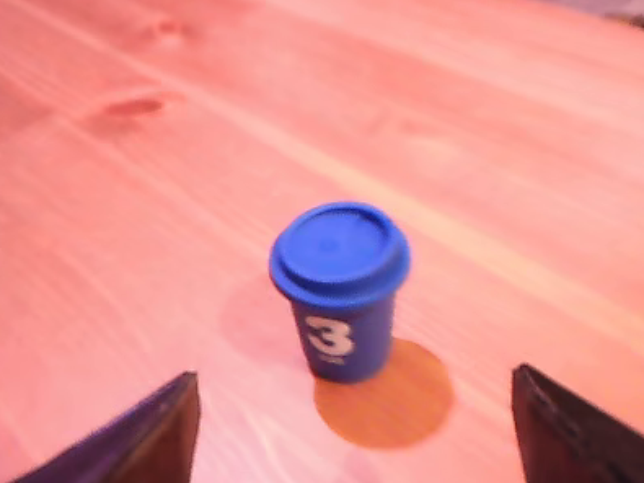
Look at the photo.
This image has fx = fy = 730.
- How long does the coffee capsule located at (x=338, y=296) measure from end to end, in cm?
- 4.8cm, roughly.
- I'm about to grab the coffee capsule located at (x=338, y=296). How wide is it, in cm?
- Looks like 3.2cm.
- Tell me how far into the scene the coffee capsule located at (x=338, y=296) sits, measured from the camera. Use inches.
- Somewhere near 7.0in.
